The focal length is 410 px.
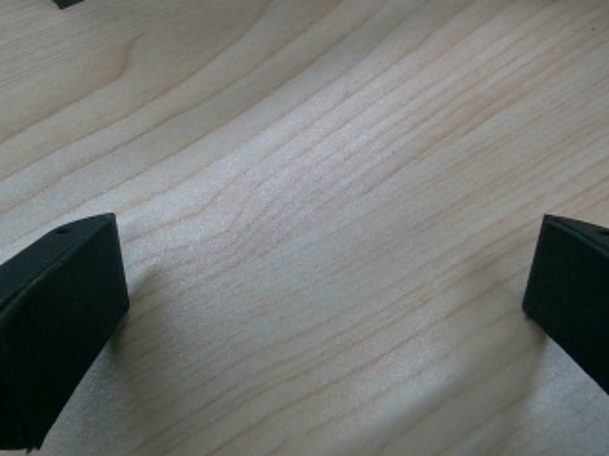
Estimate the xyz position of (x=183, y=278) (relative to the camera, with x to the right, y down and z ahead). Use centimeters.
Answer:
(-3.7, 1.5, 12.4)

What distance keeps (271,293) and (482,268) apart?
6.5cm

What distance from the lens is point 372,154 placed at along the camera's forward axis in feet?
0.469

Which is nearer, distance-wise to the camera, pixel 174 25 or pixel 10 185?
pixel 10 185

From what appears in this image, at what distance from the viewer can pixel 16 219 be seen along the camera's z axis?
128 mm

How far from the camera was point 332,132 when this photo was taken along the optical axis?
0.145 meters

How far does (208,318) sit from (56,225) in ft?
0.191

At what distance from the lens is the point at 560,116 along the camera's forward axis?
152mm

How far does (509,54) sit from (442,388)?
131 mm

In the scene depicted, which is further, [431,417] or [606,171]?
[606,171]

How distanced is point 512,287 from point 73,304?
0.118 metres

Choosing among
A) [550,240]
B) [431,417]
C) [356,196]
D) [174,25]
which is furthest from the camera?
[174,25]

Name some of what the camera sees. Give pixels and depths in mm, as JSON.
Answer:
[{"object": "bare wooden table", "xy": [345, 171], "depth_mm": 140}]

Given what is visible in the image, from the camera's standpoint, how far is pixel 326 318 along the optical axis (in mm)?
119

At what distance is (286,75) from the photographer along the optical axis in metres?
0.156

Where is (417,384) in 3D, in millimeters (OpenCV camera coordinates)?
(31, 43, 113)

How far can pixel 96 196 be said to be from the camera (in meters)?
0.134

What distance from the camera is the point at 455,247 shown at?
0.129m
